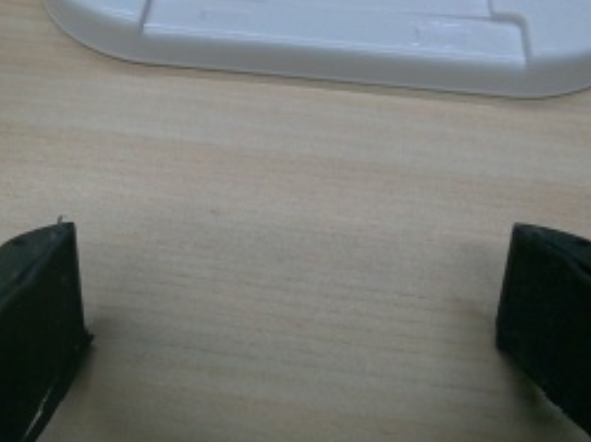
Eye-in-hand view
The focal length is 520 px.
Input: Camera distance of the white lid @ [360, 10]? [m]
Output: 0.130 metres
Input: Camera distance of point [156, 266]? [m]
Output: 0.105 metres
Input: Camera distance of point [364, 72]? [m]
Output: 0.130 metres
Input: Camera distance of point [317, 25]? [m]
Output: 0.127 metres
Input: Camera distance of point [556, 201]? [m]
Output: 0.121 metres
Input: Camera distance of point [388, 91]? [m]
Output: 0.133 metres
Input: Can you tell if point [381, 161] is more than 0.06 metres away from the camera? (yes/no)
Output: Yes
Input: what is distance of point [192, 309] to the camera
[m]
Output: 0.101 metres
